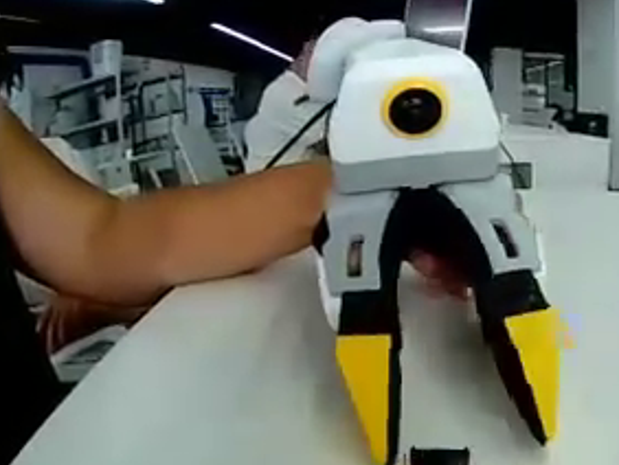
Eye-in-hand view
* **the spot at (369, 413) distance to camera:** 15.0 centimeters.
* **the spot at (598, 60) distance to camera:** 417.3 centimeters.
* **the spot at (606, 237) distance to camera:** 38.6 centimeters.
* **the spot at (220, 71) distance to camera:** 657.6 centimeters.
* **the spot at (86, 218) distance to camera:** 36.2 centimeters.
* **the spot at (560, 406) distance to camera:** 15.7 centimeters.
